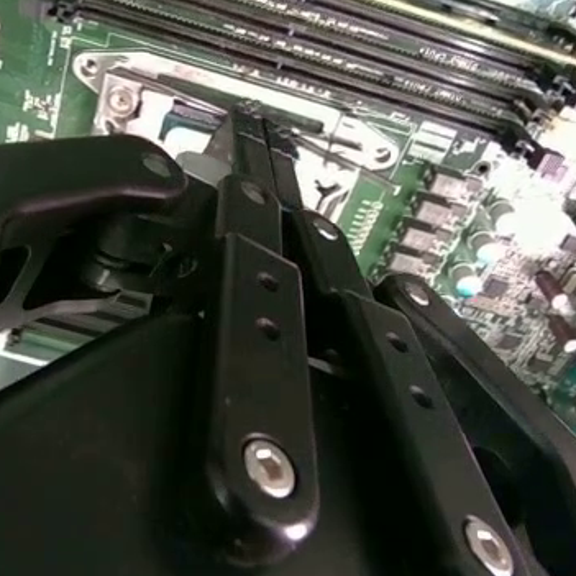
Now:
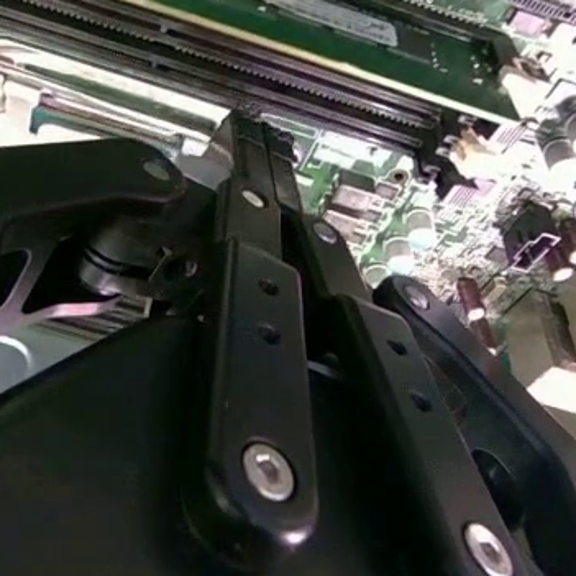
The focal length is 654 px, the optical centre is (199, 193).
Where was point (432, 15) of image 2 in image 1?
[511, 14]
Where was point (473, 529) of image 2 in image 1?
on the gripper
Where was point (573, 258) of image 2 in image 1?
out of view
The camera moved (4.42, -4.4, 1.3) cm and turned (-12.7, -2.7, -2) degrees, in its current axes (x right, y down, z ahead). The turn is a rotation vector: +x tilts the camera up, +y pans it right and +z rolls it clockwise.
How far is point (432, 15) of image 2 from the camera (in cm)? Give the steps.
Same point in image 1: (511, 14)
Lens distortion: small
Without the rotation = (511, 14) rotated by (12.7, 2.7, 2) degrees = (590, -149)
Parallax in y = -149 - 15 = -164 px
Pixels from centre = -149 - 193 = -342 px
Depth = (focal length · move down - pixels from centre · move ahead) / parallax = (654 · (-4.4) - (-342) · 1.3) / (-164) = (-2877.6 - (-444.6)) / (-164) = -2433 / (-164) = 14.8 cm
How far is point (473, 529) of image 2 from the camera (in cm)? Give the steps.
Same point in image 1: it moves with the camera, so can't triangulate
Depth by eye ≈ 6.5 cm
